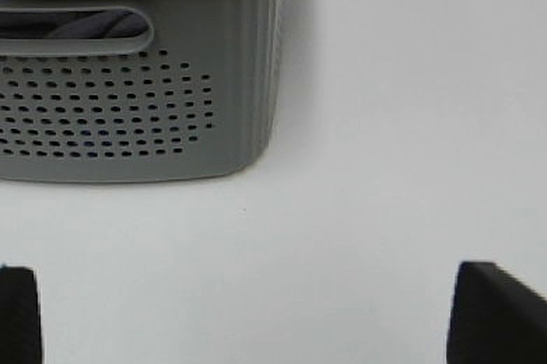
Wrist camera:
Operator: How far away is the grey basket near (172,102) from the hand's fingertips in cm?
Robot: It measures 26.4 centimeters.
